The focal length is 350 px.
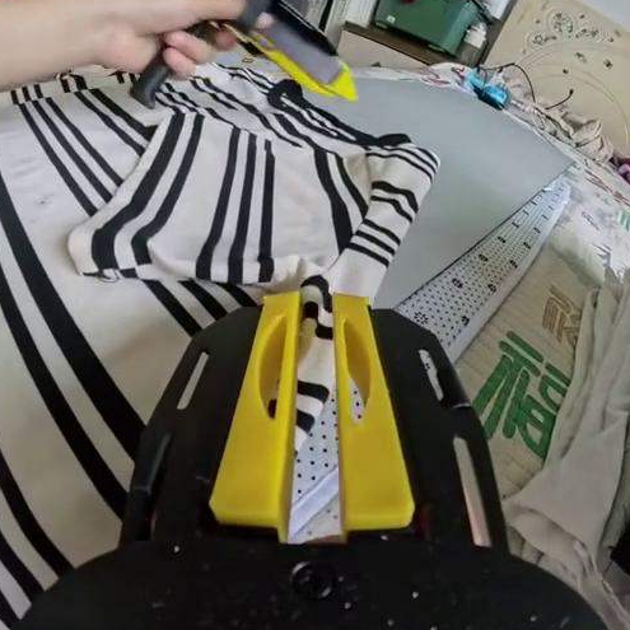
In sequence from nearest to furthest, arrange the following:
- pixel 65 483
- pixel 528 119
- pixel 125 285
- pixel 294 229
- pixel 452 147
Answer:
1. pixel 65 483
2. pixel 125 285
3. pixel 294 229
4. pixel 452 147
5. pixel 528 119

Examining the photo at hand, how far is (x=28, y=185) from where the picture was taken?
0.235 metres

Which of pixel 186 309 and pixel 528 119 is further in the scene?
pixel 528 119

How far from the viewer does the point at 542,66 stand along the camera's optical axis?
1.431 metres

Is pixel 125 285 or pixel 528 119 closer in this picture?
pixel 125 285

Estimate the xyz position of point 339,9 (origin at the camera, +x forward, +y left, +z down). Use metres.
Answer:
(1.588, -0.137, -1.735)

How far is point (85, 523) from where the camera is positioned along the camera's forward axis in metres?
0.124

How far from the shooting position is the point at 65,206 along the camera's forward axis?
0.762 ft

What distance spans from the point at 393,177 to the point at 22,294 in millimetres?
339

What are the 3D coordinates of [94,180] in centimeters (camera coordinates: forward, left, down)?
(26.1, 19.1, -11.5)

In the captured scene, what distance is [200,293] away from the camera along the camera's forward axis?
0.713ft

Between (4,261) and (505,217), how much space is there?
1.819 ft

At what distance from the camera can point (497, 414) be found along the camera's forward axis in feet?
0.793

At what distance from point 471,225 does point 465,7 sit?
72.37 inches

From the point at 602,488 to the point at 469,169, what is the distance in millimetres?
501

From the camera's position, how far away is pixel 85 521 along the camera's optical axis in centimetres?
12.4

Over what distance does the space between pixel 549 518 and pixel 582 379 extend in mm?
171

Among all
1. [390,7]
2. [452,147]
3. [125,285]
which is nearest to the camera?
[125,285]

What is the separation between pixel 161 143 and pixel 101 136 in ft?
0.252

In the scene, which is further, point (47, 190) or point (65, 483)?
point (47, 190)

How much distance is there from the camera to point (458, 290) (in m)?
0.311

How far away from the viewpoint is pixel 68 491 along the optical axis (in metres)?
0.129

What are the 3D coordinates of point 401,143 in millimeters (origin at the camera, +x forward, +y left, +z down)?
(454, -121, -238)
